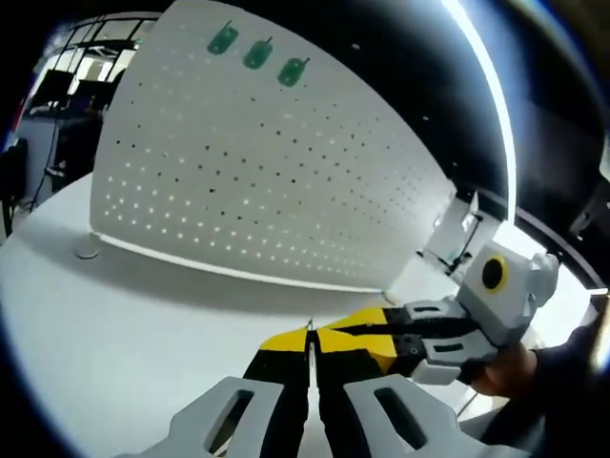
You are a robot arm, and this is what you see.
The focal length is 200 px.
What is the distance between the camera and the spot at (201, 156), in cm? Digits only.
21.3

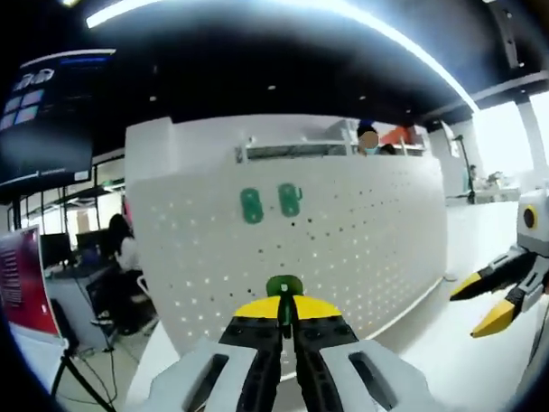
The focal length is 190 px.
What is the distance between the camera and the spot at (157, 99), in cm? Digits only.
190.0

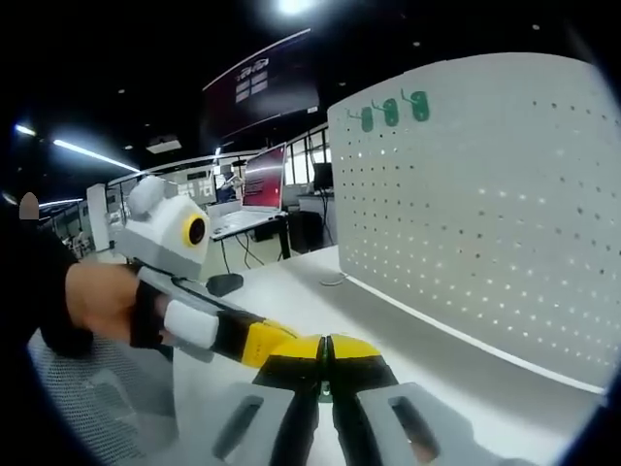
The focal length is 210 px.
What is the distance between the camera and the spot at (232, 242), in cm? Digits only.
364.9

